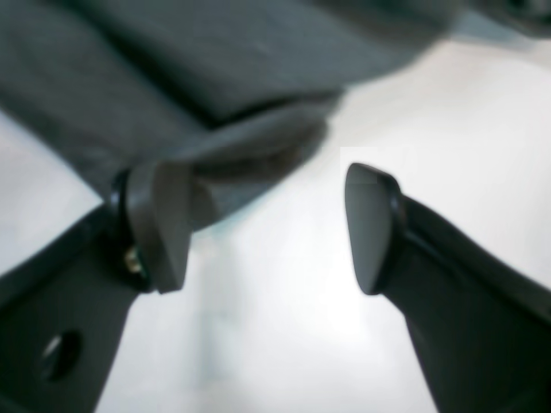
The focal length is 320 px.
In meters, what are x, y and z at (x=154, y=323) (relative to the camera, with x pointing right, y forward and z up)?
(-0.055, 0.142, -0.053)

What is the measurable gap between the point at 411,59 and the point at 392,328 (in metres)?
0.14

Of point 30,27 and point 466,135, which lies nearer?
point 30,27

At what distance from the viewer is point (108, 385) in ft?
0.47

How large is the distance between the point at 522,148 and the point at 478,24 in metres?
0.07

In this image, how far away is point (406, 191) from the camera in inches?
6.20

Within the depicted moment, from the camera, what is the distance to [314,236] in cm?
15.2

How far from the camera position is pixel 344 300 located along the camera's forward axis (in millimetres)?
162

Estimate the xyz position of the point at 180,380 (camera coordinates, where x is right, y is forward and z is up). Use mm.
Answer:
(-46, 151, -84)

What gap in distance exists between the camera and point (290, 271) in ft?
0.50

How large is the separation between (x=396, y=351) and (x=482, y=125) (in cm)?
12.7

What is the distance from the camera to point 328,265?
6.14 inches

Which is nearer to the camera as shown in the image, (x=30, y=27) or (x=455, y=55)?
(x=30, y=27)

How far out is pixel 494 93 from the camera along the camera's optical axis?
157mm

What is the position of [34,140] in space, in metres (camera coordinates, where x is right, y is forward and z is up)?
(-0.089, 0.114, 0.024)

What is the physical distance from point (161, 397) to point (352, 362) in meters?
0.10

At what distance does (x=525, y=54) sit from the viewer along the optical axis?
157 mm

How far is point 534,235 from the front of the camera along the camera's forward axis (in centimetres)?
17.9

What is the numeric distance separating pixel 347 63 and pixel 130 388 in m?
0.18

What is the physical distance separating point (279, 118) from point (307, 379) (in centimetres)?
13.4
